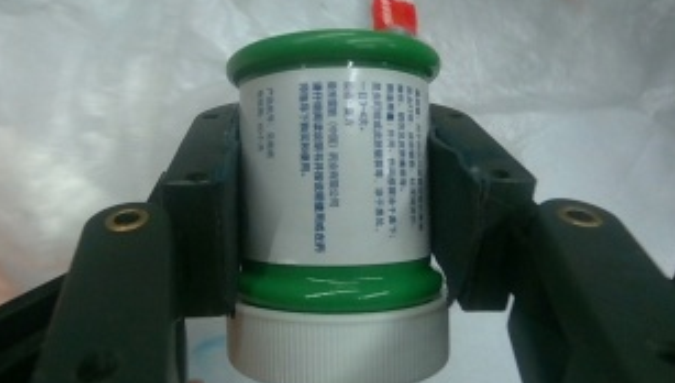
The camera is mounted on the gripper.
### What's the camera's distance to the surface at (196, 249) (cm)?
6.5 centimetres

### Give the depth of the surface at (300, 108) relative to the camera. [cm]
7.2 centimetres

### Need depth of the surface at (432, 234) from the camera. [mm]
82 millimetres

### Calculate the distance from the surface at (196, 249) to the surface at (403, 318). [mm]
32 millimetres

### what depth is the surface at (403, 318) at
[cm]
7.2 centimetres

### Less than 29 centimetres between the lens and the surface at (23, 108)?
Yes

